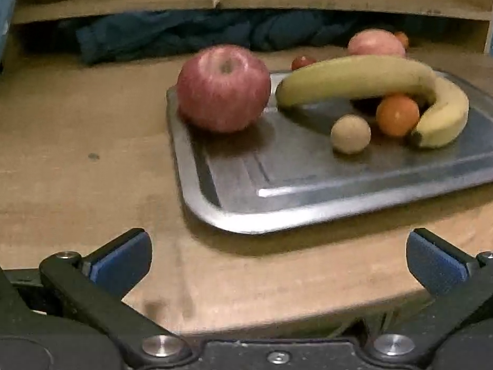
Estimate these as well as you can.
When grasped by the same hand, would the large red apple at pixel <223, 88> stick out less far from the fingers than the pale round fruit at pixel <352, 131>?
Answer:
No
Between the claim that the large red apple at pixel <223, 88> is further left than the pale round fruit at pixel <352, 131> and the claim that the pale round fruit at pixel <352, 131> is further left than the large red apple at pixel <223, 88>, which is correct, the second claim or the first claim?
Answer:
The first claim
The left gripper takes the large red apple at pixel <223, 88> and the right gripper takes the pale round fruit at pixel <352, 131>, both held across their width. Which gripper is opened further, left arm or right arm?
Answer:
Left arm
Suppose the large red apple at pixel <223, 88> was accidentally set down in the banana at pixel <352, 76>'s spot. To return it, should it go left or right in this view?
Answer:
Left
